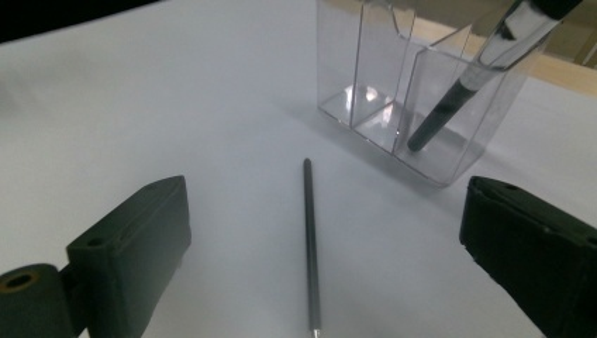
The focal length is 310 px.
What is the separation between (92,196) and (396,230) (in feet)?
0.67

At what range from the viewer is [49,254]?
182 millimetres

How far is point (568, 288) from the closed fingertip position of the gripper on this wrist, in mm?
71

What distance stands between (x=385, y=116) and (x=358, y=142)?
35 millimetres

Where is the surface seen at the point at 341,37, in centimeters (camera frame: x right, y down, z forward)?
(2.9, -8.7, 20.2)

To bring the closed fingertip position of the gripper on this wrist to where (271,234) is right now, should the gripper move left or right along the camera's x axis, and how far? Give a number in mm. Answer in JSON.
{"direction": "left", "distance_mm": 25}

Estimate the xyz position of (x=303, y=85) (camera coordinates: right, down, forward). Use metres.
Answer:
(0.005, -0.079, 0.293)

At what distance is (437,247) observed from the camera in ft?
0.57

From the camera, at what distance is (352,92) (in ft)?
0.72

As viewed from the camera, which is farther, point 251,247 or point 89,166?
point 89,166

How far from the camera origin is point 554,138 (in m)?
0.23

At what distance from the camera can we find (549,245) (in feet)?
0.21

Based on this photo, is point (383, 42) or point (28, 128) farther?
point (28, 128)

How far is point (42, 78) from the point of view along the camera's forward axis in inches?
12.83

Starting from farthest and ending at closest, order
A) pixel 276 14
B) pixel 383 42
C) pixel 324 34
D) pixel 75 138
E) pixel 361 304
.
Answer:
pixel 276 14, pixel 75 138, pixel 324 34, pixel 383 42, pixel 361 304

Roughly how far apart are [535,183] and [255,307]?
194 mm

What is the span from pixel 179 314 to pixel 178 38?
13.18 inches

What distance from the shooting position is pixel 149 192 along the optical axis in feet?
0.27

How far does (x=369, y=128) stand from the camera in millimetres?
227

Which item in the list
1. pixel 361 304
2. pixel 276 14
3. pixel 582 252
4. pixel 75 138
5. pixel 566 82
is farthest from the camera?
pixel 276 14

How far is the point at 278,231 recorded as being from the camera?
18.5 centimetres

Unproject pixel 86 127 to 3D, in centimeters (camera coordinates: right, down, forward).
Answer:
(-18.4, -3.5, 26.4)

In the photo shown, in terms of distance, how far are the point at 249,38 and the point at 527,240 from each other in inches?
14.22

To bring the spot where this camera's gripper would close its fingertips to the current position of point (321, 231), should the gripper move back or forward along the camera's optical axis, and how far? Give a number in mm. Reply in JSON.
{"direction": "forward", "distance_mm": 72}

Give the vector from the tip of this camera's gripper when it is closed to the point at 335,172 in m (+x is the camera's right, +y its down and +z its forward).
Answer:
(0.018, -0.003, 0.103)

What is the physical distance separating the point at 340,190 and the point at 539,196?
0.13 meters

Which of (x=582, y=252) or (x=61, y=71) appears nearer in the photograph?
(x=582, y=252)
